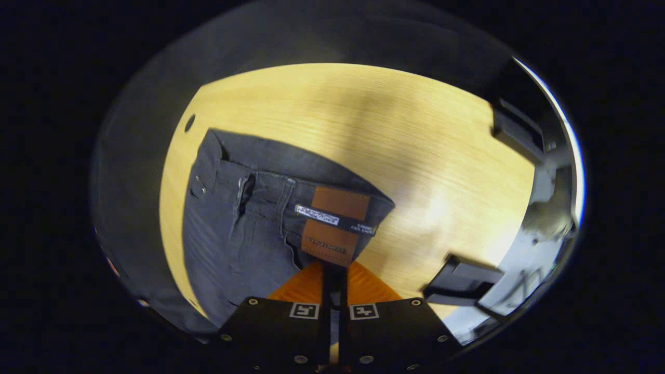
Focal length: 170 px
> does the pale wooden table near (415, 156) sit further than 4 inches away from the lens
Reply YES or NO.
YES
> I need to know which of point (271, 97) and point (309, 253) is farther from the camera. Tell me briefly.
The farther one is point (271, 97).
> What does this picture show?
A wide-angle view from a gripper shows a pair of dark trousers with a brown label lying on a pale wooden surface.
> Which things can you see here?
Dark trousers with a brown label, a pale wooden table, two dark objects on the right, and a black and orange gripper with printed square markers.
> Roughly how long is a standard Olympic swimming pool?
50 metres
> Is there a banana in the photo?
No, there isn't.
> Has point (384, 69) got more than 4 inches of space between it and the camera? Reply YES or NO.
YES
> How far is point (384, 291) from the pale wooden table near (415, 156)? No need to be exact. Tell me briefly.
~5 inches
